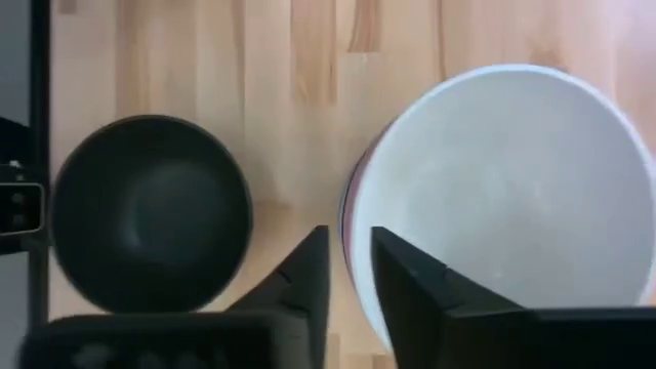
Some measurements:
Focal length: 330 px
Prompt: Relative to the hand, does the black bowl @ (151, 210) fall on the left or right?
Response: Left.

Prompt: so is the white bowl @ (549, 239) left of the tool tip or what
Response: no

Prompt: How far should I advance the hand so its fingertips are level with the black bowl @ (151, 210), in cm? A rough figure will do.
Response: 17 centimeters in the pointing direction.

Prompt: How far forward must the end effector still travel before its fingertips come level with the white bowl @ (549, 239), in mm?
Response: 79 millimeters or so.

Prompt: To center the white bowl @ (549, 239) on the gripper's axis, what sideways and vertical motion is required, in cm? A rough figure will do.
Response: You'd move 12 centimeters to the right and 5 centimeters down.

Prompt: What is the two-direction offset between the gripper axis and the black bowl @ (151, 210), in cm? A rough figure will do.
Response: The sideways and vertical offset from the gripper's axis to the black bowl @ (151, 210) is 16 centimeters to the left and 7 centimeters down.

